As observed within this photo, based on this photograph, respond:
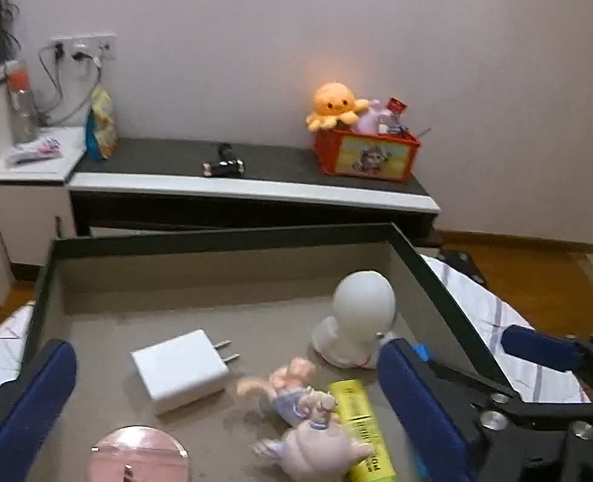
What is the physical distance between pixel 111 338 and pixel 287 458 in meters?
0.149

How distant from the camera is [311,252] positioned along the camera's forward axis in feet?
1.000

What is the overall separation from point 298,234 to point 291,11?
3.578 feet

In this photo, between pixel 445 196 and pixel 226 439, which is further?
pixel 445 196

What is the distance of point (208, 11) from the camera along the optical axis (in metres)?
1.028

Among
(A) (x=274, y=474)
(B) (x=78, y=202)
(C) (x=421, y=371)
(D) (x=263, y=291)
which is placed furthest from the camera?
(B) (x=78, y=202)

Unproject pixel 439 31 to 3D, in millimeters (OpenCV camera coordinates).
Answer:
(587, -780, 1192)

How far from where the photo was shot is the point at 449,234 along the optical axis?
178.5cm

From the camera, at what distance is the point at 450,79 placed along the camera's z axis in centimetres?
131.6

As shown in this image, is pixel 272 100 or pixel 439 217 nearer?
pixel 272 100

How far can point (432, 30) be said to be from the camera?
1.188 metres

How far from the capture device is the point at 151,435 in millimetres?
142

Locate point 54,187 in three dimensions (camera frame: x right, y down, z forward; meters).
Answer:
(-0.687, -0.157, 0.897)

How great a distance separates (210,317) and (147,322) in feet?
0.155

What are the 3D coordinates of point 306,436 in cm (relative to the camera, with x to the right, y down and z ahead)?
(0.9, 9.9, 17.2)

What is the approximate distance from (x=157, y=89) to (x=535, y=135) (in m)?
1.728

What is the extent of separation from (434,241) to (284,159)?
0.599m

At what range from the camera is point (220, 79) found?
46.28 inches

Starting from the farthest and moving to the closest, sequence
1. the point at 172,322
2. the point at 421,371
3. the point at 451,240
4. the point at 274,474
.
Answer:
1. the point at 451,240
2. the point at 172,322
3. the point at 274,474
4. the point at 421,371

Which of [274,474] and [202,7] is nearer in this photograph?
[274,474]

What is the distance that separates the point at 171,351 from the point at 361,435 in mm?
128

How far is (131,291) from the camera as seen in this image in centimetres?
26.3

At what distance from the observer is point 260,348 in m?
0.258
